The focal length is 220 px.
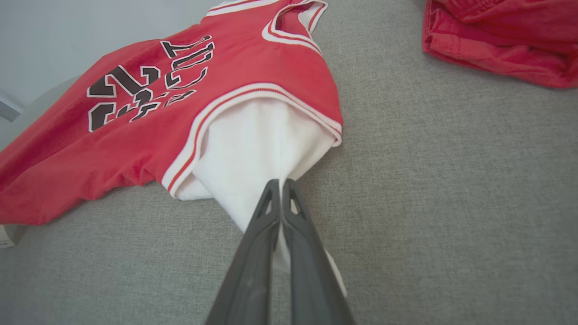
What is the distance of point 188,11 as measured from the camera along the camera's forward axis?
472 mm

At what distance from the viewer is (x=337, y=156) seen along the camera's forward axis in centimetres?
14.1

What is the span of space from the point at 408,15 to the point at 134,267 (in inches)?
11.96

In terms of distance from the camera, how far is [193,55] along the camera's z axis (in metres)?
0.240

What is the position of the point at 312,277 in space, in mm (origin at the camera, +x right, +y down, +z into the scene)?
(7, 31, 59)

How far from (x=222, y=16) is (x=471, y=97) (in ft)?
0.933

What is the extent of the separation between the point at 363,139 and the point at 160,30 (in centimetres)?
58.6

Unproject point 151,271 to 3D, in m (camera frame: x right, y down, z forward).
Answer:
(-0.090, 0.074, 0.143)

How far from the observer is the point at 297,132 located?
0.359 feet

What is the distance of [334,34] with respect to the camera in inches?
8.36

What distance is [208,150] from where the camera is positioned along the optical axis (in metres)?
0.119

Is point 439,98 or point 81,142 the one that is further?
point 81,142

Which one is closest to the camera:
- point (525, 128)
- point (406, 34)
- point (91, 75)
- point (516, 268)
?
point (516, 268)

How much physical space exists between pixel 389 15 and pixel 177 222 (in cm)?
25.7

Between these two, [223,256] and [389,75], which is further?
[389,75]

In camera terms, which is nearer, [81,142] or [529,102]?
[529,102]

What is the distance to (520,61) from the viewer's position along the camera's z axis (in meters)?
0.131

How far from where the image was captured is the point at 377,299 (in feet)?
0.336

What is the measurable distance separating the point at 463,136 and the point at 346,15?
0.177 meters

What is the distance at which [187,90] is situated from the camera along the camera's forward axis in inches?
7.83

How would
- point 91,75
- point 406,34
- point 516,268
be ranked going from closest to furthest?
point 516,268 < point 406,34 < point 91,75

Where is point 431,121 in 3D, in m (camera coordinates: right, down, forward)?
(0.090, -0.025, 0.136)

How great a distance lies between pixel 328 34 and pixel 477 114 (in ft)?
0.486
